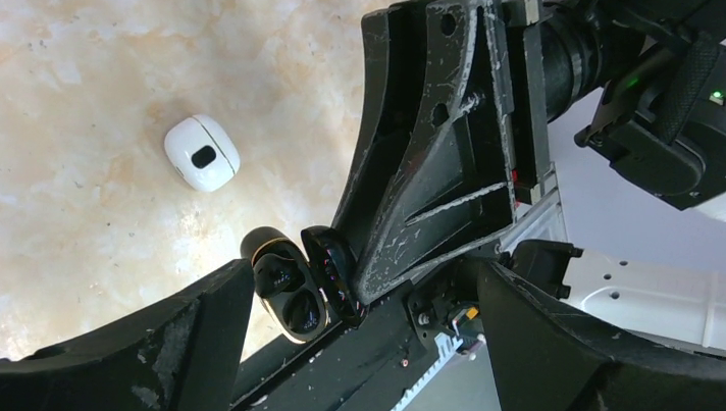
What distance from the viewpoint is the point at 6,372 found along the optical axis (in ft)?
0.16

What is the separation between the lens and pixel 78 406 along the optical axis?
5.8 centimetres

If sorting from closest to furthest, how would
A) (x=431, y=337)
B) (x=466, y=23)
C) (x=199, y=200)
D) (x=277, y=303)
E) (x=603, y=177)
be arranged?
1. (x=466, y=23)
2. (x=277, y=303)
3. (x=199, y=200)
4. (x=431, y=337)
5. (x=603, y=177)

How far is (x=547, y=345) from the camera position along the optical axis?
9.1 centimetres

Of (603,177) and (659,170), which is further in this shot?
(603,177)

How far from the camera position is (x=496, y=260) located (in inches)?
20.48

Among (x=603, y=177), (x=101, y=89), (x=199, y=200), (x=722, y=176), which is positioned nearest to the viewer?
(x=722, y=176)

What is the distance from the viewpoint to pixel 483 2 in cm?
15.7

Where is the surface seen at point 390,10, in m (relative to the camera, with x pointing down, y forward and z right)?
(-0.084, 0.192, 0.012)

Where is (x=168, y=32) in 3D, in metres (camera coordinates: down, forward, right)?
(-0.127, 0.324, -0.143)

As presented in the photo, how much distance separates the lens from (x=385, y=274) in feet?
0.60

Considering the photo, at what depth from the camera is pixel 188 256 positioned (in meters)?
0.33

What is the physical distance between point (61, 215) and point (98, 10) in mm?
138

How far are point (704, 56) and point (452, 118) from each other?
131mm

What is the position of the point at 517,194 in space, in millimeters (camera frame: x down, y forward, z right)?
(-5, 201, 70)

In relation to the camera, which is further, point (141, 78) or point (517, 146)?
point (141, 78)

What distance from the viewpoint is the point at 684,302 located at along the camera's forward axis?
36.2 centimetres

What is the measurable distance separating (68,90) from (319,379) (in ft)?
1.02

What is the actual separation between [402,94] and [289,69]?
221 millimetres

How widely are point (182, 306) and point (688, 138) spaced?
0.25 metres

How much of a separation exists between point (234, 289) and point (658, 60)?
0.763 feet

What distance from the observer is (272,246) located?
177mm
